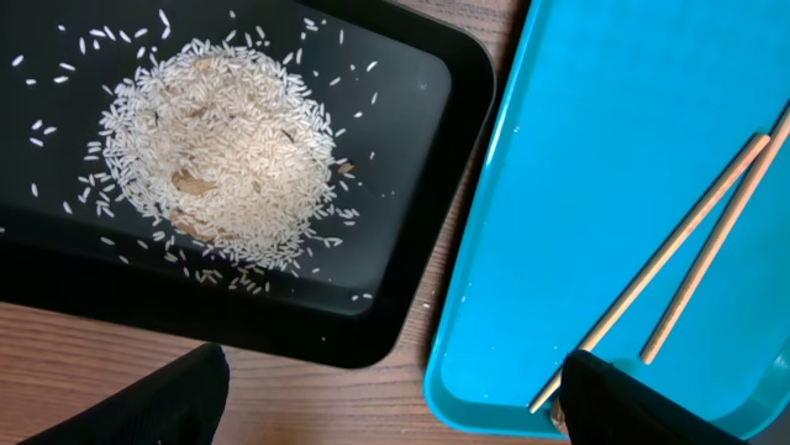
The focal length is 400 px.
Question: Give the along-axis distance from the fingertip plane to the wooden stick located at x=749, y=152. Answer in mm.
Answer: It's 171 mm.

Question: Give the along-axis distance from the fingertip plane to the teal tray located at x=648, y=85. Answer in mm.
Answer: It's 171 mm.

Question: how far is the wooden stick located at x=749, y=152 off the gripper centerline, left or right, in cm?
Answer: 22.0 cm right to line up with the wooden stick located at x=749, y=152.

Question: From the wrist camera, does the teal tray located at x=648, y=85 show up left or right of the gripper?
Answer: It's right for the teal tray located at x=648, y=85.

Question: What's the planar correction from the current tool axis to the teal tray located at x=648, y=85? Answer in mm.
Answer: The in-plane displacement from the gripper axis to the teal tray located at x=648, y=85 amounts to 146 mm right and 42 mm up.

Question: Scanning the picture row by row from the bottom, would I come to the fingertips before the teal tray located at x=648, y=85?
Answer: Yes.

